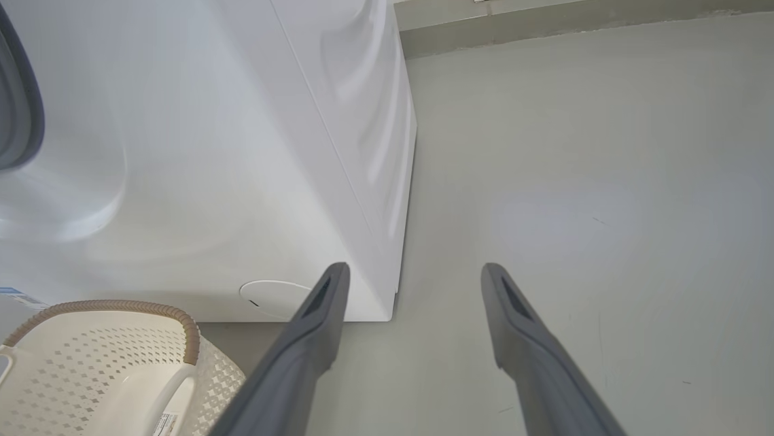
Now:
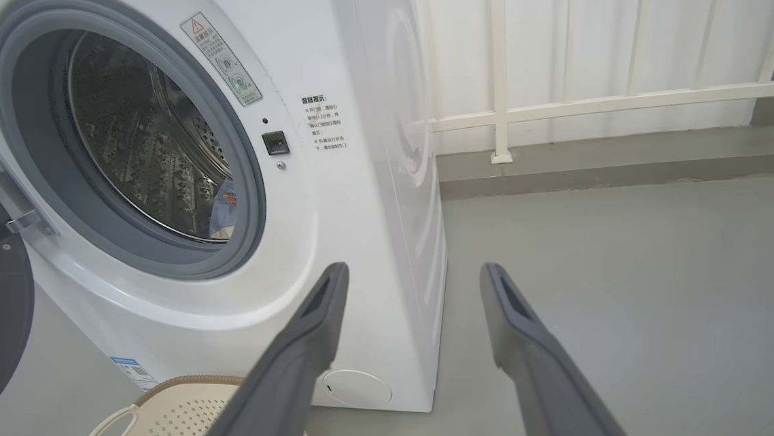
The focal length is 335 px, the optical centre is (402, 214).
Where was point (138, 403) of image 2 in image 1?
[9, 342]
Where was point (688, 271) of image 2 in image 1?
[725, 123]
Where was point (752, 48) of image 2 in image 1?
out of view
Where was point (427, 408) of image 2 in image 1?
[386, 317]
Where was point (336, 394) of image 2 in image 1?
[266, 309]
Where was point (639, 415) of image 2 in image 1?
[660, 309]
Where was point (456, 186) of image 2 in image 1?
[428, 36]
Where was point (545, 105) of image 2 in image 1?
out of view
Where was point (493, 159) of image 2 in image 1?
out of view
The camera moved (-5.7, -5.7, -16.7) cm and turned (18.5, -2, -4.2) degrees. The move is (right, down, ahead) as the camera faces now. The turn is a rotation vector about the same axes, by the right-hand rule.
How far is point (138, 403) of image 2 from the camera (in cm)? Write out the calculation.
Match in image 1: (9, 342)
Lens distortion: too large to triangulate
Depth by eye: about 47.6 cm
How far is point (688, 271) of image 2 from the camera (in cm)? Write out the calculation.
Match in image 1: (725, 123)
Lens distortion: too large to triangulate
Depth by eye: about 67.8 cm
